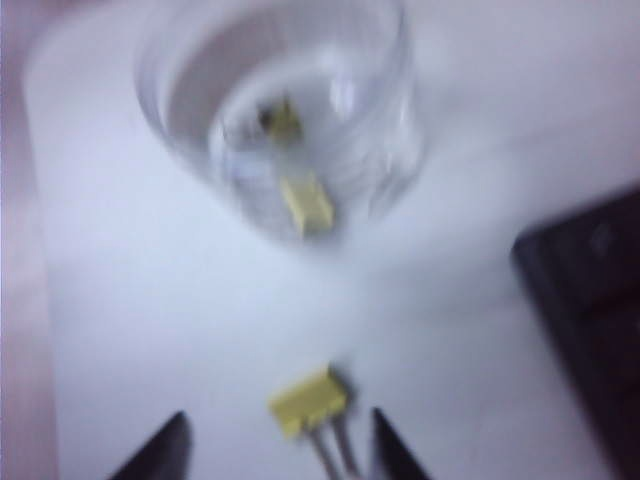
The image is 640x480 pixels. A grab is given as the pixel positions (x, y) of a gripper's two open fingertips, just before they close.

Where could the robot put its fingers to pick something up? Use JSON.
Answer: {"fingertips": [[259, 428], [359, 373]]}

